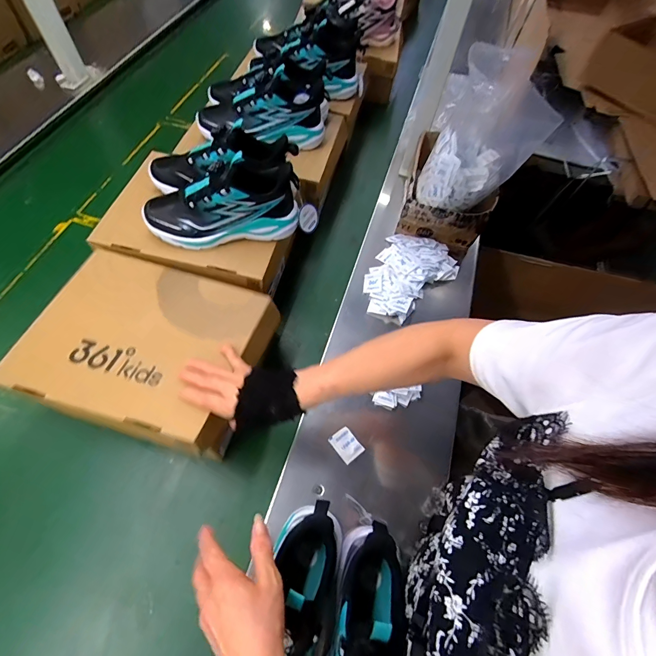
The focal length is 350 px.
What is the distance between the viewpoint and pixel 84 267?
1.825 ft

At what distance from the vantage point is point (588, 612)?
6.41 inches

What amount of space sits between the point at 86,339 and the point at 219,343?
7.31 inches

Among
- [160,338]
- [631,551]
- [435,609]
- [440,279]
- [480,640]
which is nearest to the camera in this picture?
[631,551]

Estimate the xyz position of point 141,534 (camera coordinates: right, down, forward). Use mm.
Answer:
(-256, 284, 487)

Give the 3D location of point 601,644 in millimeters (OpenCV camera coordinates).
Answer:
(118, 136, 152)

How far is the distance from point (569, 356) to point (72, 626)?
0.631 meters

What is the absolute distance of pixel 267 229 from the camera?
574 millimetres

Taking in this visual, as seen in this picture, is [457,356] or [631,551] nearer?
[631,551]

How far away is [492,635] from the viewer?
8.19 inches

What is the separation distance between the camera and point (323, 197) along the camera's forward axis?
71.7cm

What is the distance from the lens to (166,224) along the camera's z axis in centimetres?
55.6

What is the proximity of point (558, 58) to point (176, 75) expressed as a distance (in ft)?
4.191

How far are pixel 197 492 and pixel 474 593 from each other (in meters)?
0.410

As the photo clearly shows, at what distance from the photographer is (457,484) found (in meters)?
0.473

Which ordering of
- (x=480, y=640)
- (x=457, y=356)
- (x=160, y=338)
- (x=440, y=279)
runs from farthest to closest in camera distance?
(x=440, y=279) → (x=160, y=338) → (x=457, y=356) → (x=480, y=640)

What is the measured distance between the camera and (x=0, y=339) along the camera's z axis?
61.2 centimetres

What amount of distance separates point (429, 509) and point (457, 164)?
1.842ft

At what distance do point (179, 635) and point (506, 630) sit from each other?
0.427 metres

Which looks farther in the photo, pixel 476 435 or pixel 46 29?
pixel 46 29

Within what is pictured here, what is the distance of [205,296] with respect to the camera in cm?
54.2

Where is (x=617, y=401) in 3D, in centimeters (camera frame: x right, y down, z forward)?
(16.6, 4.2, 20.3)

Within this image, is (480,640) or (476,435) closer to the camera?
(480,640)
